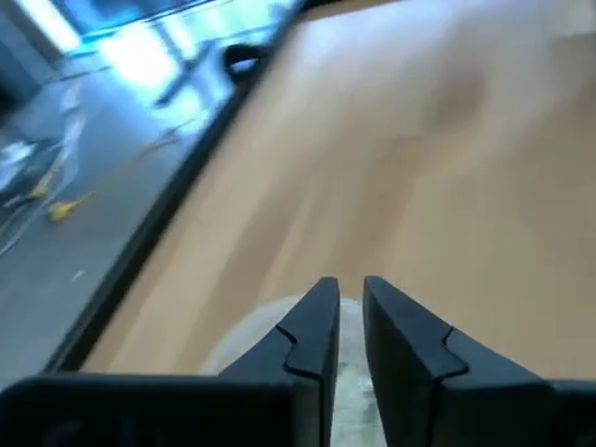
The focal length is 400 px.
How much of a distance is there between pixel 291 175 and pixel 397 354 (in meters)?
0.330

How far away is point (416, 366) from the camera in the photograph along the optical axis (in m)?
0.068

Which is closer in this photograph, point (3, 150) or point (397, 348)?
point (397, 348)

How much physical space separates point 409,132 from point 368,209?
0.094 metres

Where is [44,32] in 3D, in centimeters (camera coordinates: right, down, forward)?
(-227.2, -170.5, 360.2)

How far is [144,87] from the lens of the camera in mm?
3303

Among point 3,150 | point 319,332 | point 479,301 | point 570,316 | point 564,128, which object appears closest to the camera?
point 319,332

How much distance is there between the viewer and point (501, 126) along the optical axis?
0.332 m

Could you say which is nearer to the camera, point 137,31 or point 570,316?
point 570,316

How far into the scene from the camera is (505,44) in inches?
15.64

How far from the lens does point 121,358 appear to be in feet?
1.099

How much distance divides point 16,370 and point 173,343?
6.244 ft

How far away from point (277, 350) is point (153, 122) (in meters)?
3.037

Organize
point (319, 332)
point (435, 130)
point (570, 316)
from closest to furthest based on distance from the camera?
point (319, 332)
point (570, 316)
point (435, 130)

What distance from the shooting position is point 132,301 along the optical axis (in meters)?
0.375

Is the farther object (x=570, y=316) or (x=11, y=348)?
(x=11, y=348)

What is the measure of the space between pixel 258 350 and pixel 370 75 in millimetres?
444

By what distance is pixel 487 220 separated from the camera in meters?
0.282

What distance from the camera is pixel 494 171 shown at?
12.02 inches

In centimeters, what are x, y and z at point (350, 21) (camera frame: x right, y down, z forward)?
(7.3, -28.0, 55.8)

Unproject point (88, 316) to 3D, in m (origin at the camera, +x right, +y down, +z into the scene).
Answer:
(-0.190, 0.084, 0.364)

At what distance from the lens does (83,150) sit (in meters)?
2.994

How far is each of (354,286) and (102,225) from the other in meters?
2.258
